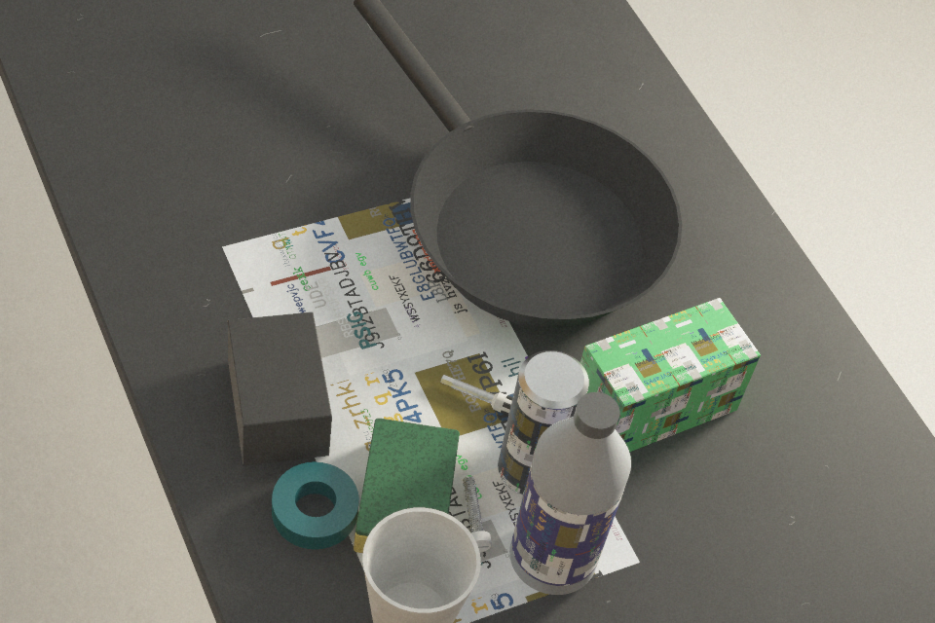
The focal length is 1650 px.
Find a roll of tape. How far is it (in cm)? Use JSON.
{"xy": [315, 527], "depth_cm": 126.2}
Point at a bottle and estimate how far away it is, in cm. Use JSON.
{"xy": [571, 497], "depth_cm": 115.8}
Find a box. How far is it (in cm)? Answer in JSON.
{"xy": [279, 388], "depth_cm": 128.7}
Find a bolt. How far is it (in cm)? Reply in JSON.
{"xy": [475, 515], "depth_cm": 129.0}
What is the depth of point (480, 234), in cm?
147.5
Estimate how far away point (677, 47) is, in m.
2.590
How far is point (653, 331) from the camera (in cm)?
133.3
